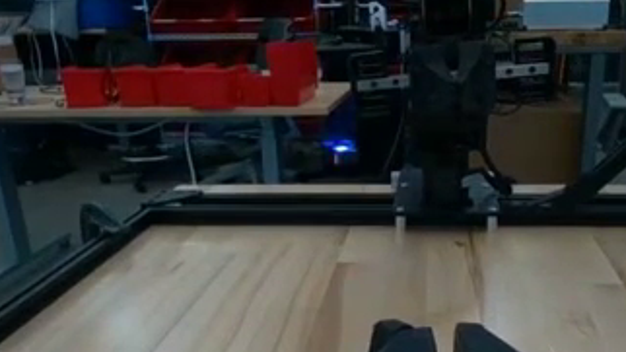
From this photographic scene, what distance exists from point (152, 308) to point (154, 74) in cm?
184.2

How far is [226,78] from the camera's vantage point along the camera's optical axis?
86.86 inches

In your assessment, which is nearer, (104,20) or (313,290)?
(313,290)

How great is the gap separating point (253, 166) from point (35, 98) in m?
1.415

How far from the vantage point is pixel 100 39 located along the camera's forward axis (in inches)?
174.04

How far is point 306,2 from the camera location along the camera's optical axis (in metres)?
3.880

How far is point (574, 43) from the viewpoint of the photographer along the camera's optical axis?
204.1 cm

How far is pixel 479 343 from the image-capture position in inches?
3.55

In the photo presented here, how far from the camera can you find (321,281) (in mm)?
610

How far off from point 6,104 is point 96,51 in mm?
1955

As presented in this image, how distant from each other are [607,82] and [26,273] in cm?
270.5

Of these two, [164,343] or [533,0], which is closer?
[164,343]

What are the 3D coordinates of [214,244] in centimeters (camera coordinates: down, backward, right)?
(7.9, -73.0, -10.9)

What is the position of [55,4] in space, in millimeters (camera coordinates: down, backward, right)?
(-1036, -4243, -1562)

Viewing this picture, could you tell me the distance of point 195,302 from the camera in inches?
22.91

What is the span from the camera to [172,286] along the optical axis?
62.1 centimetres

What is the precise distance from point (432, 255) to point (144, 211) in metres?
0.371

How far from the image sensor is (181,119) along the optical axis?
224.9 centimetres

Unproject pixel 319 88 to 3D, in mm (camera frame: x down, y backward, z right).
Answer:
(-319, -2402, 35)

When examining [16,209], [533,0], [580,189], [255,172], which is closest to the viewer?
[580,189]

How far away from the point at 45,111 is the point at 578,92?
1973mm

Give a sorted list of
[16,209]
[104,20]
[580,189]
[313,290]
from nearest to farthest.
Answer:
[313,290] < [580,189] < [16,209] < [104,20]

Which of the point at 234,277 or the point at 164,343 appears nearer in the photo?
the point at 164,343
